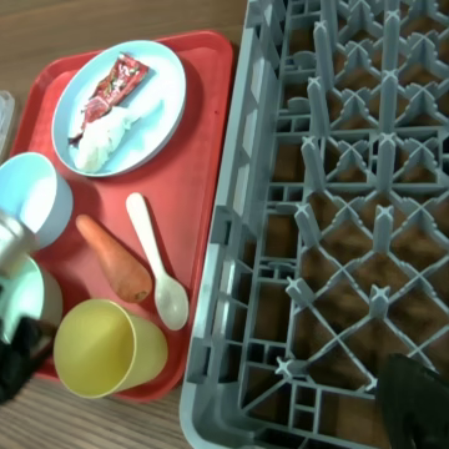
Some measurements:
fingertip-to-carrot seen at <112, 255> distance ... 324 mm
